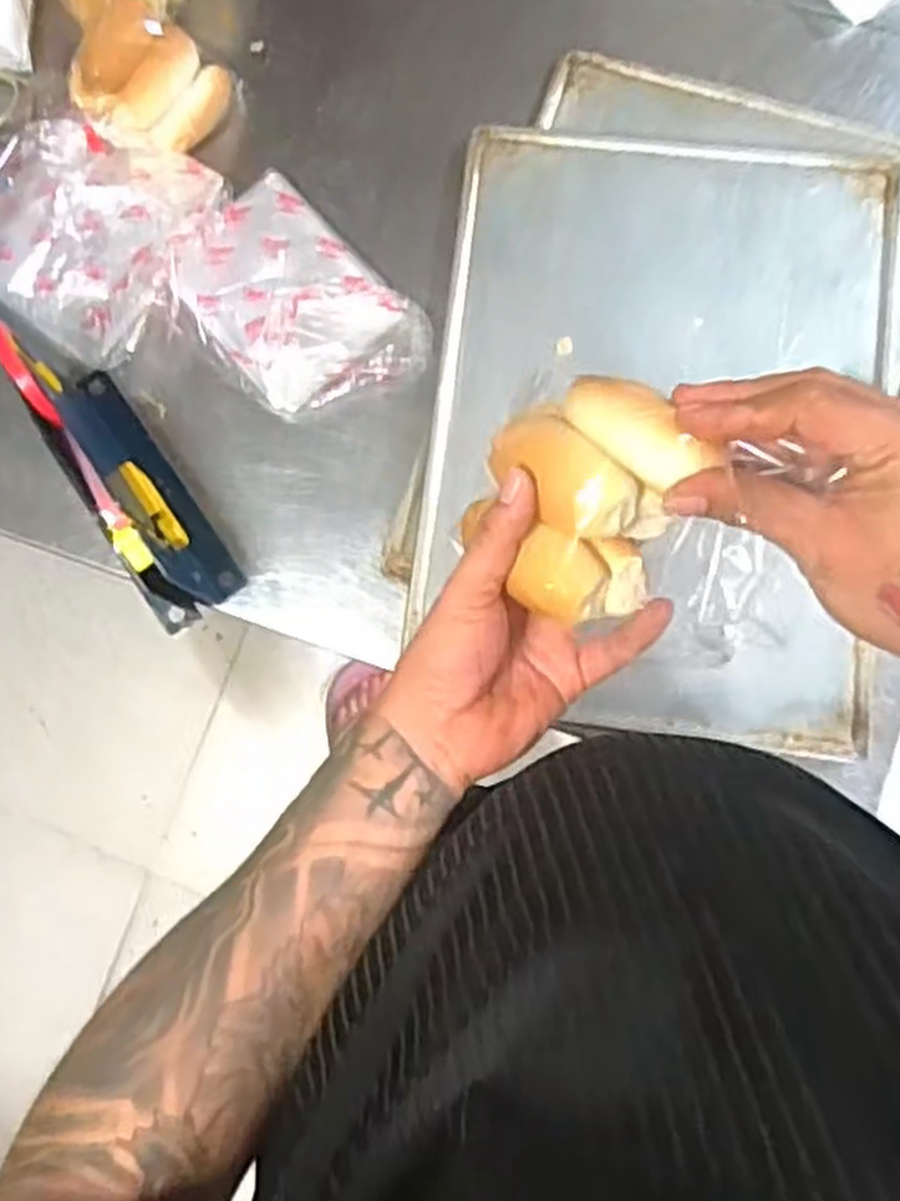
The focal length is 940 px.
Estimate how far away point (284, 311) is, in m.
0.693
